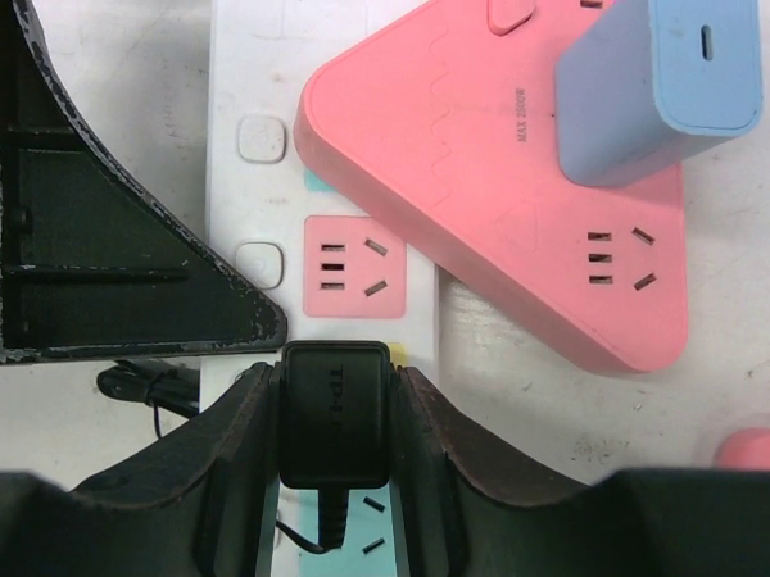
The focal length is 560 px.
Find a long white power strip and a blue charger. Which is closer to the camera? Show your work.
Long white power strip: pixel (350, 282), depth ≈ 18.6 cm
Blue charger: pixel (660, 96), depth ≈ 12.3 cm
Comparison: 12.3 < 18.6
Closer to the camera: blue charger
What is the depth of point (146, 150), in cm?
25.6
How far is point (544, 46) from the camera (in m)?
0.165
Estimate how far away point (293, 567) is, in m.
0.186
